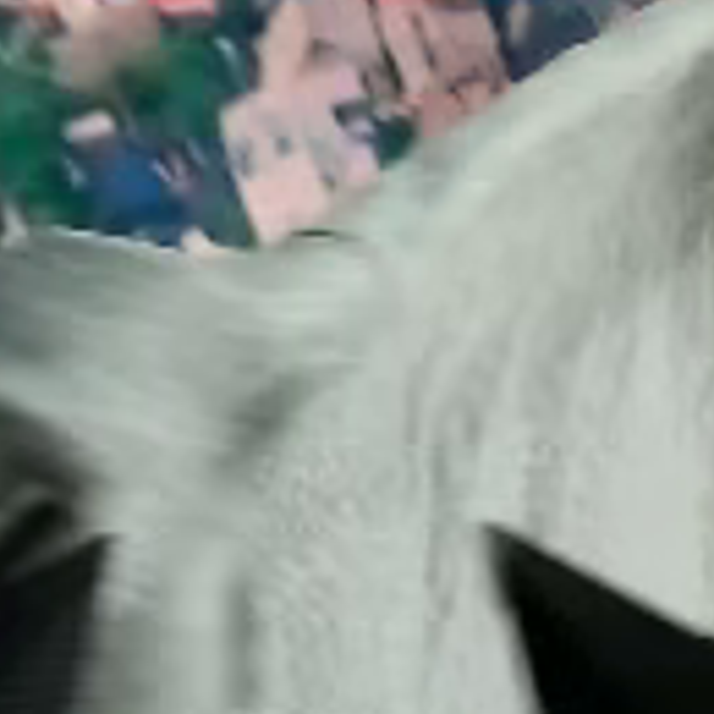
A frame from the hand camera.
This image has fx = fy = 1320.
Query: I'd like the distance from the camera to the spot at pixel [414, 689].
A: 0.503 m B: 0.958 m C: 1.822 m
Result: A
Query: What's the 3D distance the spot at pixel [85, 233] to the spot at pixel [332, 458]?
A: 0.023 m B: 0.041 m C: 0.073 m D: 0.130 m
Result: D
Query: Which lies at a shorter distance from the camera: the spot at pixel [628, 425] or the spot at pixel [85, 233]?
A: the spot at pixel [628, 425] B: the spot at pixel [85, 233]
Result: B
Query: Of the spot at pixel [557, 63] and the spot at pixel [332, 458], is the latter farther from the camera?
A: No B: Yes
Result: A
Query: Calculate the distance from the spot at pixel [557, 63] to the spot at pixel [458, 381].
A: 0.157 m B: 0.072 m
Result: A
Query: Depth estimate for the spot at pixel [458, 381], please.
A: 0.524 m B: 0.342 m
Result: A
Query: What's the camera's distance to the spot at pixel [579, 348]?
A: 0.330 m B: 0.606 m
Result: B
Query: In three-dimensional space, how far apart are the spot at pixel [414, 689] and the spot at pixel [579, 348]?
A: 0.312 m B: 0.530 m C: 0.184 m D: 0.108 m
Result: C
